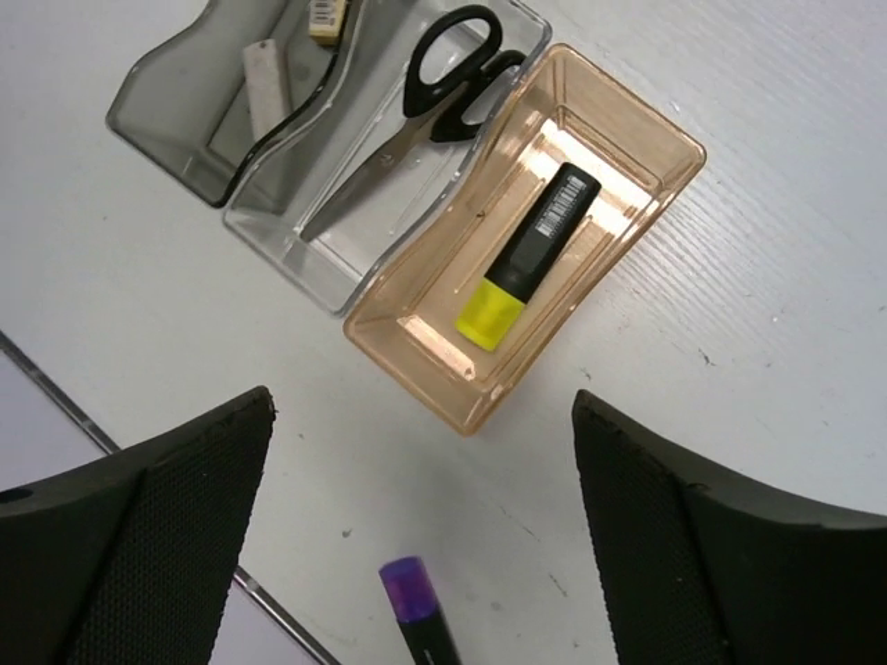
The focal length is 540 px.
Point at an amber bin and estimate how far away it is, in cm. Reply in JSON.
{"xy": [571, 114], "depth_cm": 28.7}
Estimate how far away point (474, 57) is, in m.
0.258
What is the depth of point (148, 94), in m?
0.280
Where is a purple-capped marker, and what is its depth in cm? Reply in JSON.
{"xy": [410, 595], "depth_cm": 32.1}
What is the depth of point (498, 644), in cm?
32.8
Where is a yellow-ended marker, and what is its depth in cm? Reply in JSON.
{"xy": [516, 273], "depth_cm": 28.3}
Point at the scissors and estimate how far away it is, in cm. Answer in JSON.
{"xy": [435, 104], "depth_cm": 27.0}
